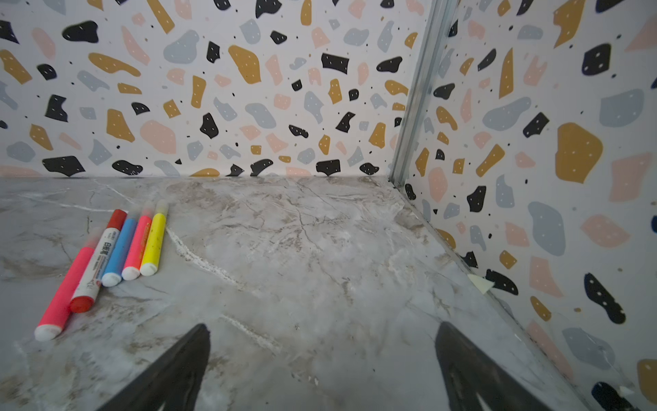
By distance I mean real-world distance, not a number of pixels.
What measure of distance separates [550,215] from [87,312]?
498mm

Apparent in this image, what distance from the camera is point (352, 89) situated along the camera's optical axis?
456 mm

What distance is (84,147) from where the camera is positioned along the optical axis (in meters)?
0.42

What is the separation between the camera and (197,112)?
0.42 metres

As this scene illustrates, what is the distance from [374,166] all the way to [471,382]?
1.641ft

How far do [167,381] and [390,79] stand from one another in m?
0.51

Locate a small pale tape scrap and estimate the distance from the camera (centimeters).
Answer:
(480, 283), 30.3 centimeters

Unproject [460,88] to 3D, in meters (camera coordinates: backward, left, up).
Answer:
(-0.393, -0.234, 0.184)

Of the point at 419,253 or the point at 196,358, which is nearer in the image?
the point at 196,358

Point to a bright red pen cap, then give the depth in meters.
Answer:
[117, 216], 0.304 meters

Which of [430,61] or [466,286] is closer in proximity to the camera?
[466,286]

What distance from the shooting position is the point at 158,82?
15.38 inches

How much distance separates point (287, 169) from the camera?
51.0cm

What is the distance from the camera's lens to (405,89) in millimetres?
474

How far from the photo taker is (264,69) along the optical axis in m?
0.41

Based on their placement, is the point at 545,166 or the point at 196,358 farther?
the point at 545,166

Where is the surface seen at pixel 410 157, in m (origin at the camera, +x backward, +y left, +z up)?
(-0.523, -0.197, 0.097)

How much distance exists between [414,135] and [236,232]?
40.2 centimetres

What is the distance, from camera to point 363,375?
0.20 meters
